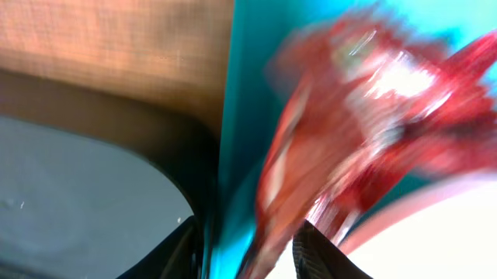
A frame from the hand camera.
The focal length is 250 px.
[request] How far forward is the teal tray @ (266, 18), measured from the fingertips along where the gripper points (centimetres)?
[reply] Roughly 1.8 centimetres.
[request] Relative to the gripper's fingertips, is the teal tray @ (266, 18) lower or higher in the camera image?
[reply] Higher.
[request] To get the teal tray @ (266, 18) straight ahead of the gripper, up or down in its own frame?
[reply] Up.
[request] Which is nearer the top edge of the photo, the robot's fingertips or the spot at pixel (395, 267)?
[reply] The robot's fingertips.
